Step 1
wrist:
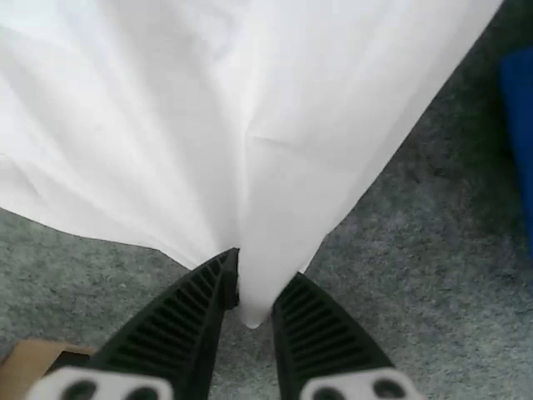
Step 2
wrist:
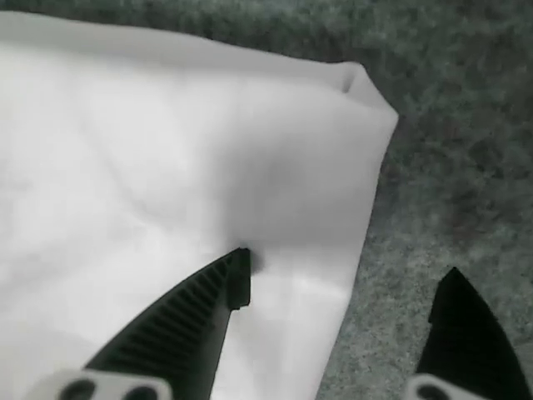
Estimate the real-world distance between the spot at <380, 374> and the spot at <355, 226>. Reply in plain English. approx 69 mm
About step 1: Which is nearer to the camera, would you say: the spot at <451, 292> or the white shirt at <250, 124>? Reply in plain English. The white shirt at <250, 124>, it seems.
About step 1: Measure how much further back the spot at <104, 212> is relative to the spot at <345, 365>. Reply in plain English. Looks like 57 mm.
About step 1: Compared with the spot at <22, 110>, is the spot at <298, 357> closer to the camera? Yes.
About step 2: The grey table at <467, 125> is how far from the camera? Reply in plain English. Somewhere near 117 mm.
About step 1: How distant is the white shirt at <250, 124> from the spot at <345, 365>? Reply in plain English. 84 mm or so.
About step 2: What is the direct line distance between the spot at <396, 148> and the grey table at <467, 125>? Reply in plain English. I get 22 mm.
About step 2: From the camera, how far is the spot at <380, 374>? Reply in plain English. I'd say 156 mm.
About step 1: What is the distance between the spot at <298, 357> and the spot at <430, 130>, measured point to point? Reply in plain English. approx 91 mm
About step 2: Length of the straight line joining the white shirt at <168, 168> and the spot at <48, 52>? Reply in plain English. It comes to 49 mm.
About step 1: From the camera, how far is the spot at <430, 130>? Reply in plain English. Looks like 133 mm.
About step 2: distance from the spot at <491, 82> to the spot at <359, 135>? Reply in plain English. roughly 41 mm
